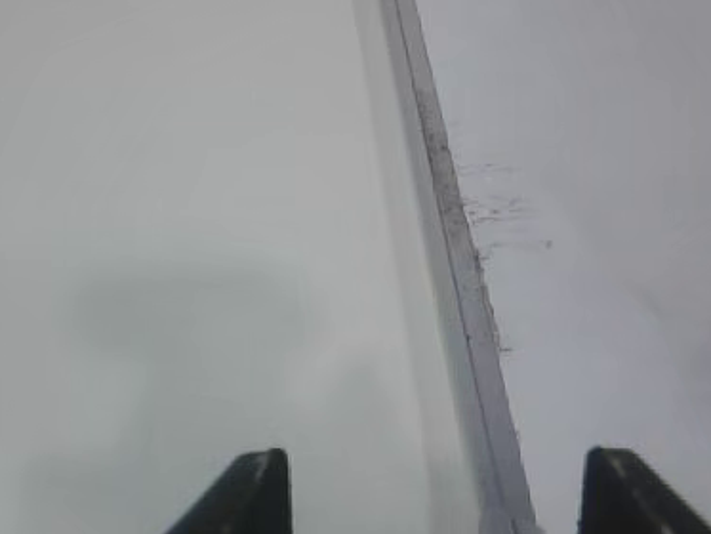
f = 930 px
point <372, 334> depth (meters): 0.38
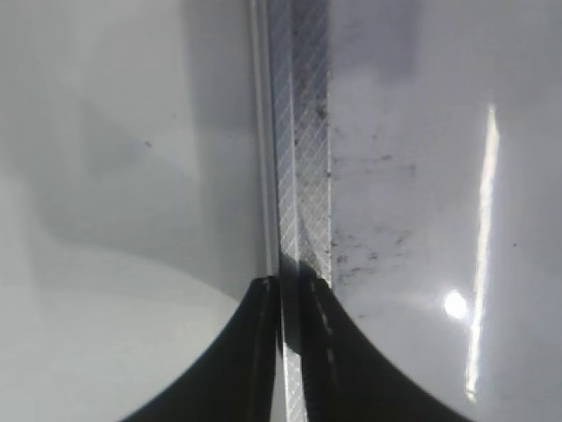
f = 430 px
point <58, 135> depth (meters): 0.09
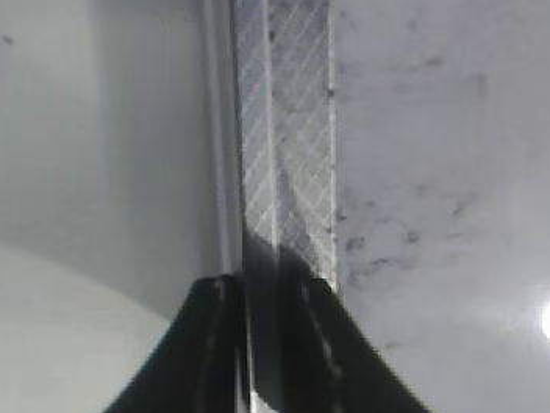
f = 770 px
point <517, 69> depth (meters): 0.12
